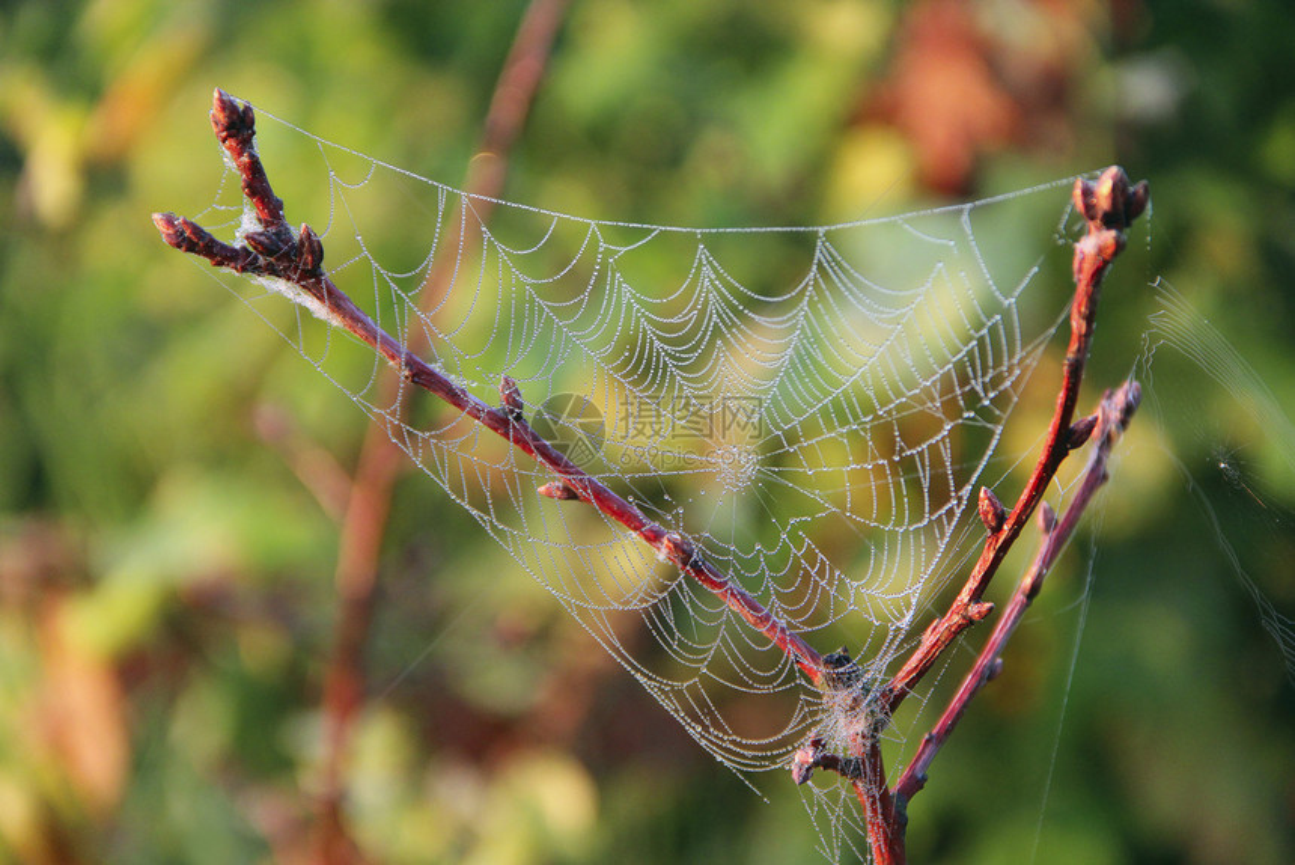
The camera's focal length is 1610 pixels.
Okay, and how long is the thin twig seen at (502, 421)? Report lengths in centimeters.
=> 12.0 cm.
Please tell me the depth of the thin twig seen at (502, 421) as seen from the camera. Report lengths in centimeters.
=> 24.3 cm.
